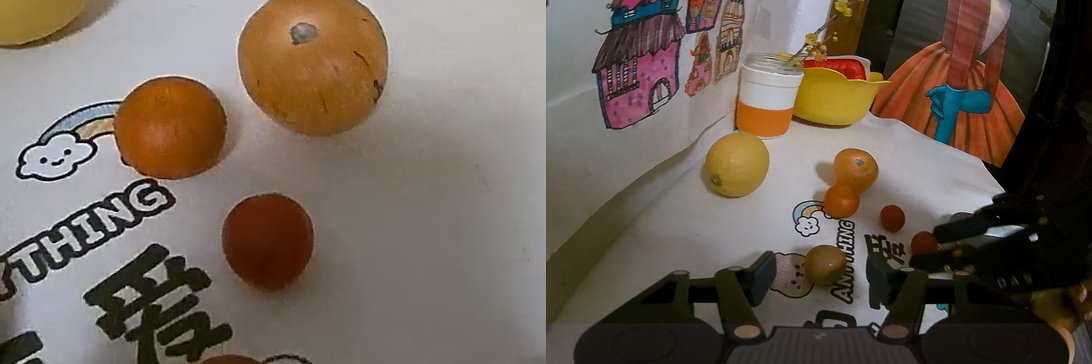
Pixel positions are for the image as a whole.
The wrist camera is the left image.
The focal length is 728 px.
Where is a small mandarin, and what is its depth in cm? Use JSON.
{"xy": [171, 128], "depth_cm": 20.8}
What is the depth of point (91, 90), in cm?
25.1
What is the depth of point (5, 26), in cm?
24.8
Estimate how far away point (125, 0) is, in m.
0.288
